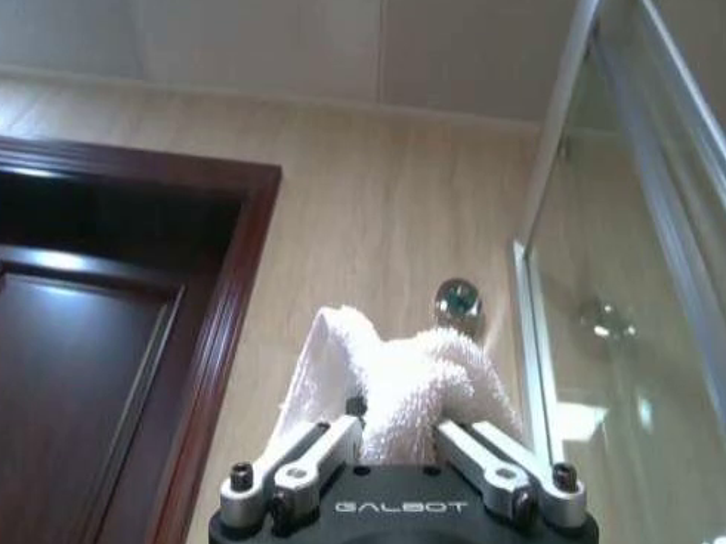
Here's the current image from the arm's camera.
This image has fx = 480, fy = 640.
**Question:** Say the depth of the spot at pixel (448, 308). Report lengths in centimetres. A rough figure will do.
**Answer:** 88 centimetres

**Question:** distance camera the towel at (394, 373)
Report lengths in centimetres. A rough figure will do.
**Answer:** 19 centimetres

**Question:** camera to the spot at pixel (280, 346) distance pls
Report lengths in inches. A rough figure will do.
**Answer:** 34 inches

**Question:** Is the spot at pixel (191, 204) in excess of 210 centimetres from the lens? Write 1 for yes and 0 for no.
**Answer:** 0

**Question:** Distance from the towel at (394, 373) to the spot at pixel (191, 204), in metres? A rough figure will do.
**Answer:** 0.97 metres

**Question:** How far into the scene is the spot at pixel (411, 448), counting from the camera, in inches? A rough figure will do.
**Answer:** 7 inches

